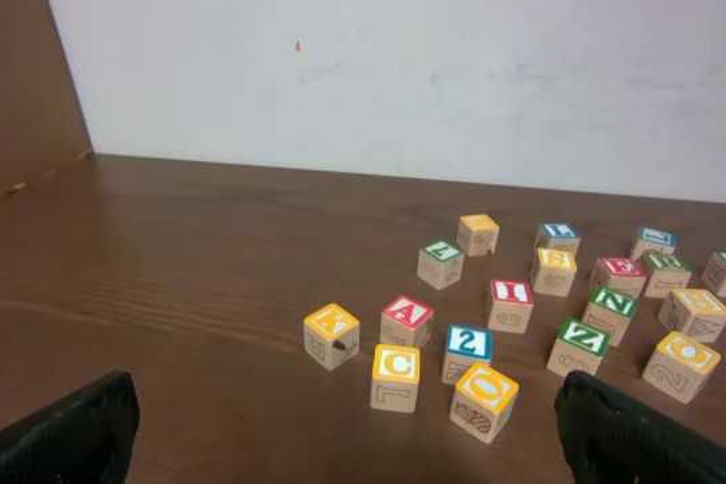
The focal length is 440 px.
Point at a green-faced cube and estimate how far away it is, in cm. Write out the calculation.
Position in the image: (440, 256)
Endpoints: (438, 288), (442, 241)
Apparent span = √((442 - 438)² + (288 - 241)²) = 47 px
True span ≈ 4.4 cm
Depth = focal length · true span / apparent span = 440 · 4.4 / 47 = 41.2 cm
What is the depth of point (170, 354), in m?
0.329
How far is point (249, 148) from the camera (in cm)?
64.8
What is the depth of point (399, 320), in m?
0.317
